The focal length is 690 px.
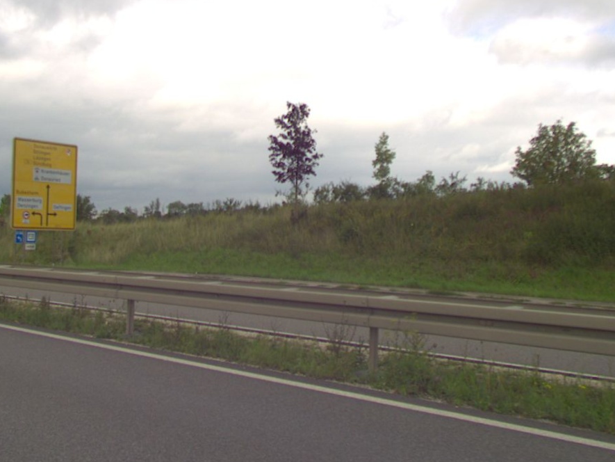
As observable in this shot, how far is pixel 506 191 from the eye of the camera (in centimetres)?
2915

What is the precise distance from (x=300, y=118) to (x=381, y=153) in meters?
5.81

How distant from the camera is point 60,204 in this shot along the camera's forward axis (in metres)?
34.1

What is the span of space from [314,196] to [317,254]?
7.28m

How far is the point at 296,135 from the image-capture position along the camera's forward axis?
31.8 meters

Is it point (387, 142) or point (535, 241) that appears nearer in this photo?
point (535, 241)

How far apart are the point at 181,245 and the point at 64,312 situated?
72.7 ft

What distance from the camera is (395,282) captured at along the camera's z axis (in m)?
25.7

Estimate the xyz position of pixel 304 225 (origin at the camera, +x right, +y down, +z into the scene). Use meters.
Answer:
(-0.18, -0.26, 31.82)

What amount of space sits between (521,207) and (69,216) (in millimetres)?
21571

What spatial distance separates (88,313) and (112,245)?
25.4 meters

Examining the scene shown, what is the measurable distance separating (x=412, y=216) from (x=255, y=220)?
8.95 meters

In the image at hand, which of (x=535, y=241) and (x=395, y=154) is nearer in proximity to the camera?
(x=535, y=241)

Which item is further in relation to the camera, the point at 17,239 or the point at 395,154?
the point at 17,239

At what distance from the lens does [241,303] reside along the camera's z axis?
26.3 feet

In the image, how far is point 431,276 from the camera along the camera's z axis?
84.2 feet

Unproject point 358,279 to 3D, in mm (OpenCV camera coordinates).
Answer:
(1888, 1774, 26756)

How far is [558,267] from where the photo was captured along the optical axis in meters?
23.9

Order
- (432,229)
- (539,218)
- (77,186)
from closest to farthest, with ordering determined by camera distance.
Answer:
(539,218) < (432,229) < (77,186)

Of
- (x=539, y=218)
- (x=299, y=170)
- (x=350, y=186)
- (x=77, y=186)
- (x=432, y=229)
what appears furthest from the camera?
(x=350, y=186)

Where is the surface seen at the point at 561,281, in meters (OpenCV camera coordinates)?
(8.05, 1.54, 23.12)

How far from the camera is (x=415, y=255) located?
27.0 m

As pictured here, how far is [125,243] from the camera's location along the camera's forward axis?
118 feet
